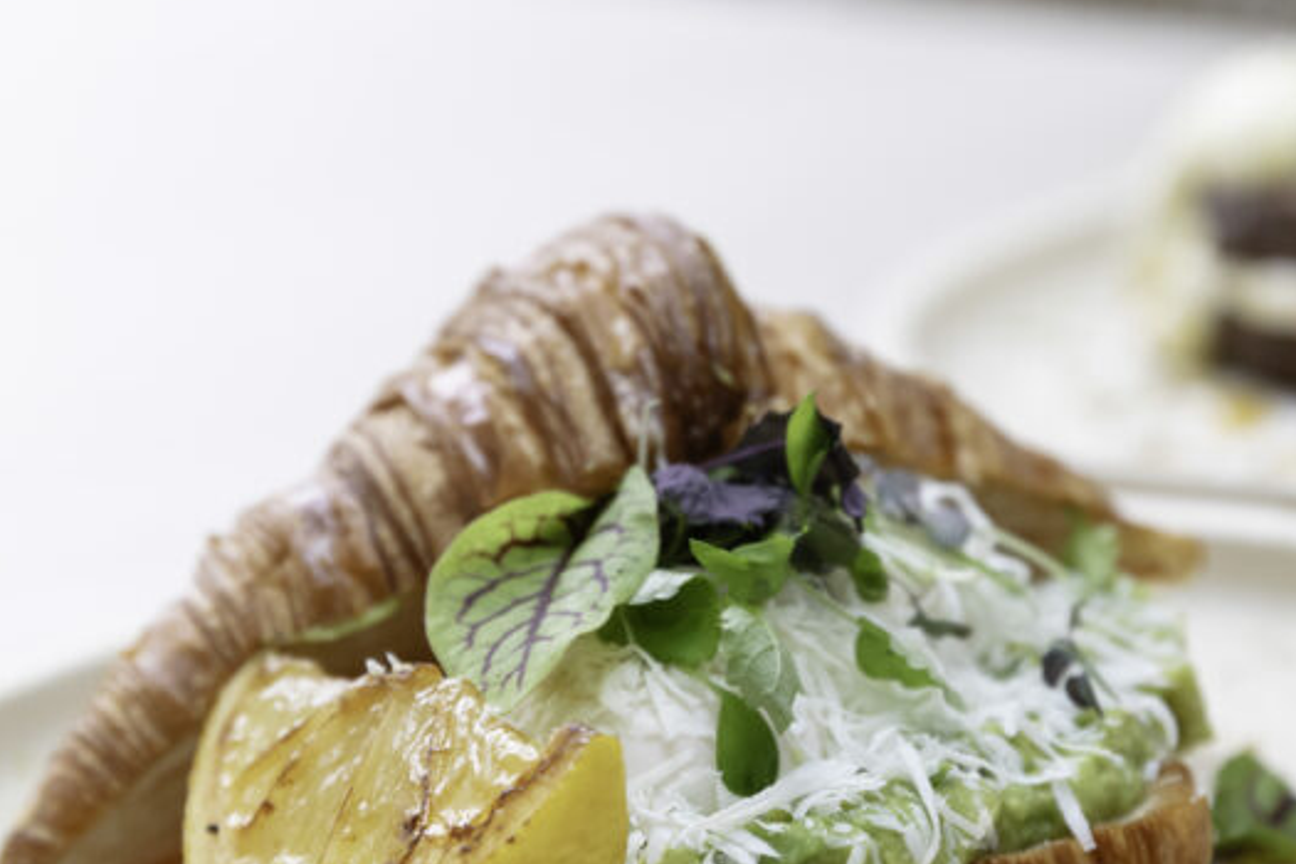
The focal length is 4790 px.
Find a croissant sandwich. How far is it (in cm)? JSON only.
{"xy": [643, 744], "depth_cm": 62.0}
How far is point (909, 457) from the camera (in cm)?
69.1
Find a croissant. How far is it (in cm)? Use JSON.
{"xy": [450, 460], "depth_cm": 65.1}
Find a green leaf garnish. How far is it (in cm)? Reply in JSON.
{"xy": [536, 583], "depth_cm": 63.1}
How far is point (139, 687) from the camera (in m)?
0.657
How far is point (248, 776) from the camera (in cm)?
63.1
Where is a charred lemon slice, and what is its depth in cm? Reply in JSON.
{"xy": [391, 825], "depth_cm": 60.4}
